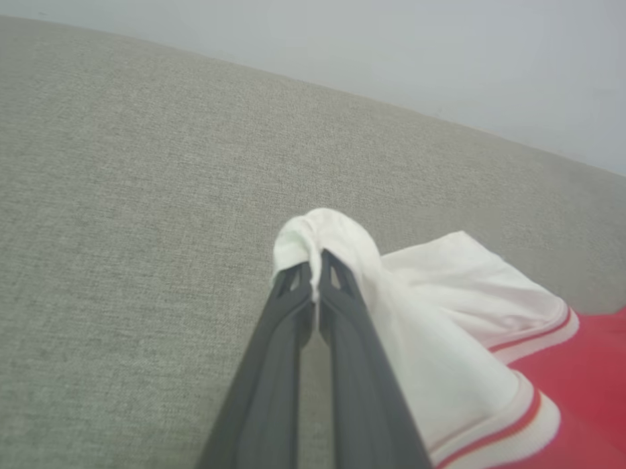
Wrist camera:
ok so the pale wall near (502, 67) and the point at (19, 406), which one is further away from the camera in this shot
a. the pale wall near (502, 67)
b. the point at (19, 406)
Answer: a.
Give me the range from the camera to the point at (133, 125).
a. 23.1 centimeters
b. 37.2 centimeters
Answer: a.
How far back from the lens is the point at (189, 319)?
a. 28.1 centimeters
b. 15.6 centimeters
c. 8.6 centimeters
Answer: b.
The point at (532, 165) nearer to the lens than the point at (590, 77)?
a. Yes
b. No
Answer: a.
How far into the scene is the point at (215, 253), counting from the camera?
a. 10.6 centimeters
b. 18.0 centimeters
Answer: b.
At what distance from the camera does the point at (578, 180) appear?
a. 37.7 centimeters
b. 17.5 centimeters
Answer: a.
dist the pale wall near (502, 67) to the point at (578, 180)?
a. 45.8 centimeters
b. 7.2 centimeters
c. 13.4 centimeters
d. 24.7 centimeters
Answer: d.
